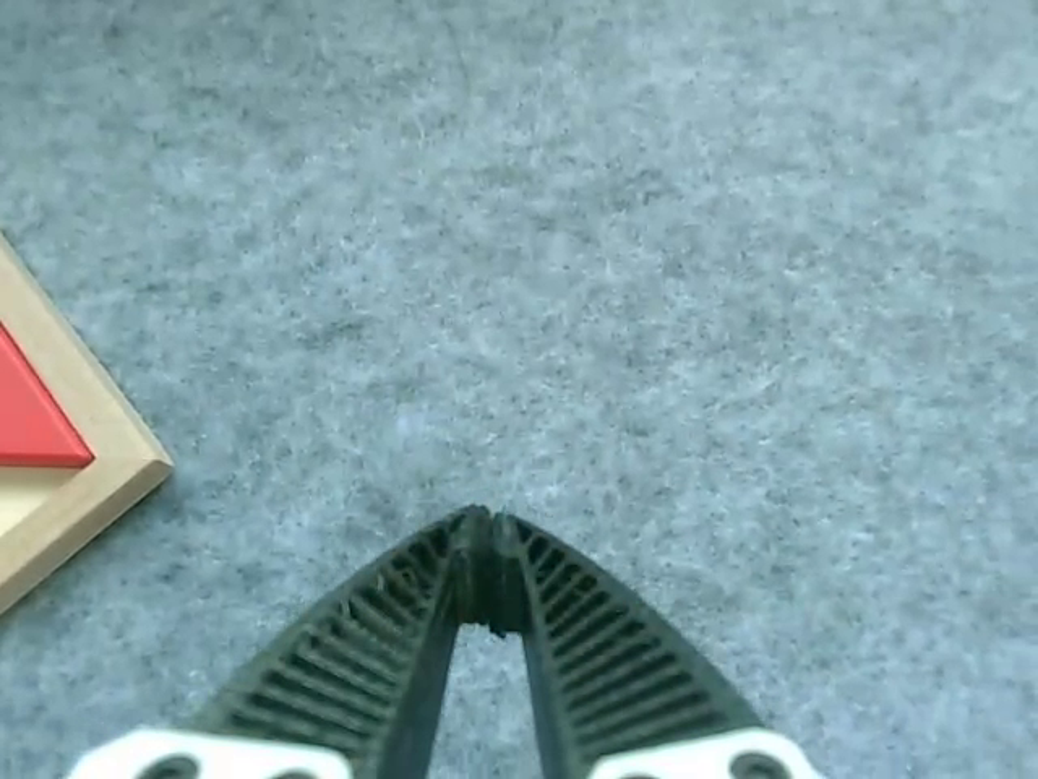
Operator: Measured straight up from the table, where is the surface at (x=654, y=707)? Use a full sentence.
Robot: Measured up from the table, the surface at (x=654, y=707) is at 6.3 centimeters.
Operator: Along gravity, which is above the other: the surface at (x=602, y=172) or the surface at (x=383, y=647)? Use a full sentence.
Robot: Of the surface at (x=602, y=172) and the surface at (x=383, y=647), the surface at (x=383, y=647) is higher.
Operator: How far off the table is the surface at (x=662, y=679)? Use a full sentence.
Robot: The surface at (x=662, y=679) is 6.0 centimeters above the table.
